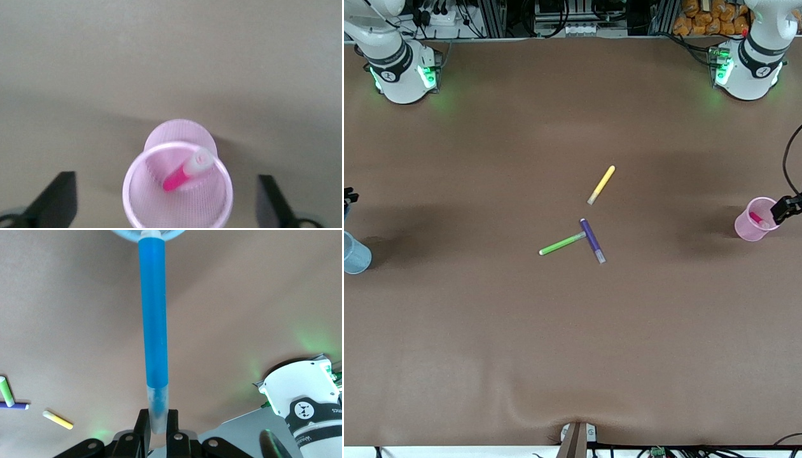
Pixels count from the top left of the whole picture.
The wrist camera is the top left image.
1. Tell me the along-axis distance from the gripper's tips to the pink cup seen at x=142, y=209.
111 mm
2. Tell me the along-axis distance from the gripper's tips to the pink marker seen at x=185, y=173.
98 mm
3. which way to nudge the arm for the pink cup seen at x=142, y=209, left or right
left
